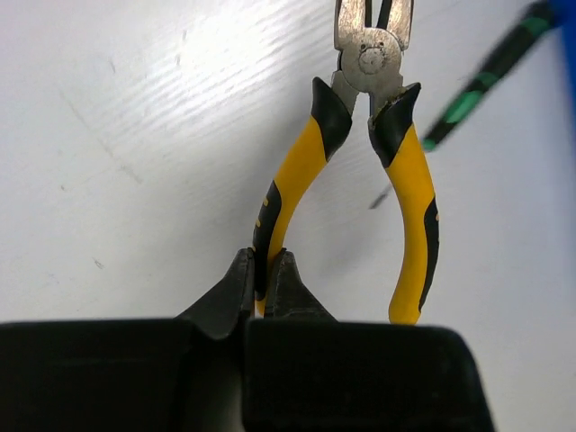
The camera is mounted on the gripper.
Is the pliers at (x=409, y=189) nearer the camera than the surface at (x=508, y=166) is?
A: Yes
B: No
A
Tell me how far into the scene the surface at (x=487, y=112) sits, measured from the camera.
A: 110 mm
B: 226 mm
B
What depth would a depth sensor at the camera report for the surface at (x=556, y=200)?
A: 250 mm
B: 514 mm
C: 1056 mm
A
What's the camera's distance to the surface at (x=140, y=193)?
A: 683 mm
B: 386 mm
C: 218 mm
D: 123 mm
C
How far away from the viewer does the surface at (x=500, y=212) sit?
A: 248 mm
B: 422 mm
A
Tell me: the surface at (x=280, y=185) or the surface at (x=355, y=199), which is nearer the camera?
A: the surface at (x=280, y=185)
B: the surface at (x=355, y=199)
A
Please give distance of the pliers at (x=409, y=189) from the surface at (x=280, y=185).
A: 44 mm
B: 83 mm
A
